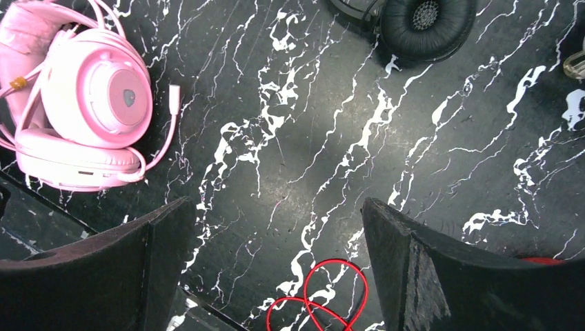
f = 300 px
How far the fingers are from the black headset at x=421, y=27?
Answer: approx. 20.3 centimetres
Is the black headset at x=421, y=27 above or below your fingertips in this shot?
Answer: above
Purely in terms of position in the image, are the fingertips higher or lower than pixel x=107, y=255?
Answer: higher
